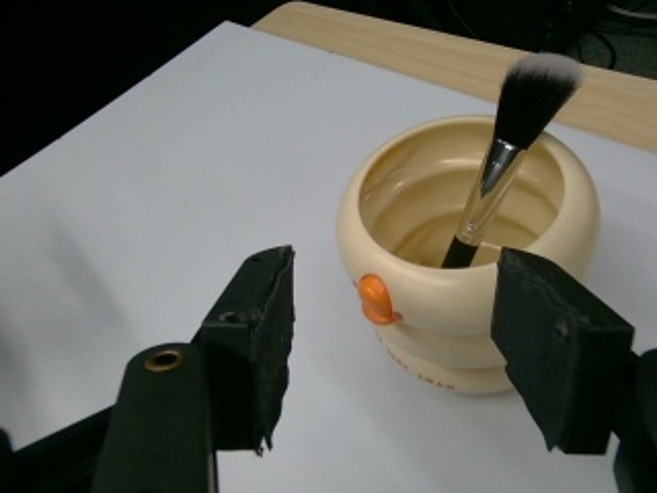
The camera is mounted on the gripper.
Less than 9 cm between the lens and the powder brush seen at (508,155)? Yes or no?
No.
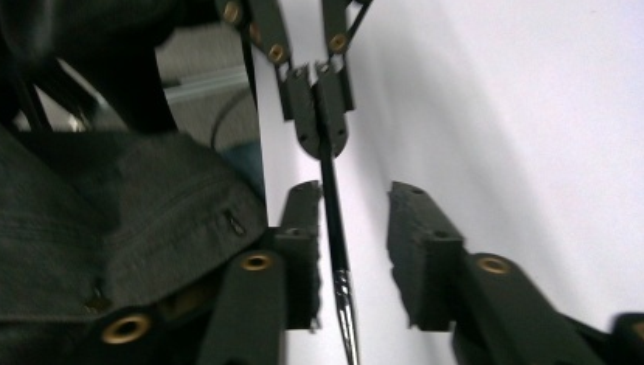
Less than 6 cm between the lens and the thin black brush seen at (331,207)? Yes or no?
No.
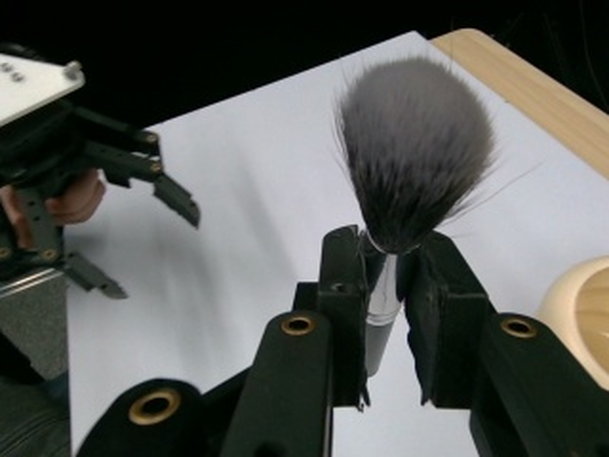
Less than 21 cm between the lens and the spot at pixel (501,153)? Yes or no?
No.
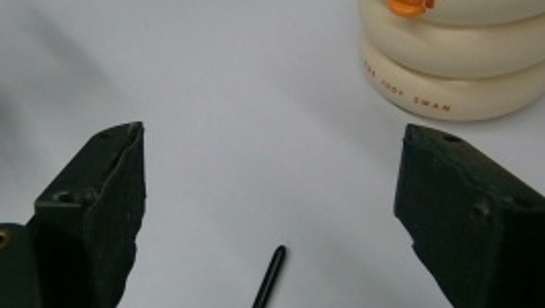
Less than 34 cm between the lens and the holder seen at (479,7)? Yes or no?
Yes.
